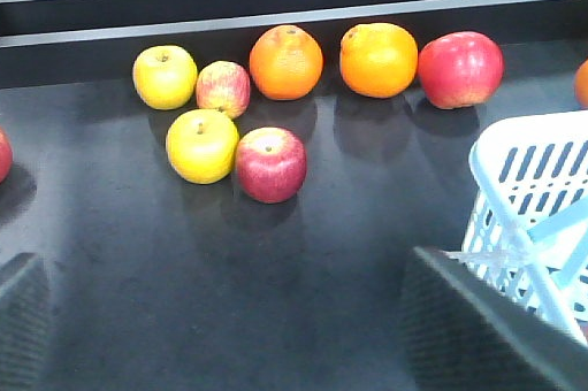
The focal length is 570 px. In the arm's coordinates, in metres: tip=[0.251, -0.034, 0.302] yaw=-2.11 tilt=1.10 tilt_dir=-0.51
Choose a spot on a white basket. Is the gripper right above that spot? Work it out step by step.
White basket: at (537, 224)
Going straight down, the gripper lands: below the image
Gap right in the image ≈ 0.203 m
Gap up in the image ≈ 0.156 m
Image right, in the arm's axes = (cos(yaw), sin(yaw)) = (cos(-2.11), sin(-2.11)) = (-0.513, -0.858)
Image up, in the arm's axes = (-sin(yaw), cos(yaw)) = (0.858, -0.513)
Move = gap right × image right + gap up × image up = 0.203 × (-0.513, -0.858) + 0.156 × (0.858, -0.513) = (0.030, -0.254) m
New position = tip + move = (0.251, -0.034) + (0.030, -0.254) = (0.281, -0.288) m
Length of the move = √(0.030² + (-0.254)²) = 0.256 m
Lined up (within 0.02 m)? 0.256 ≥ 0.02, so no
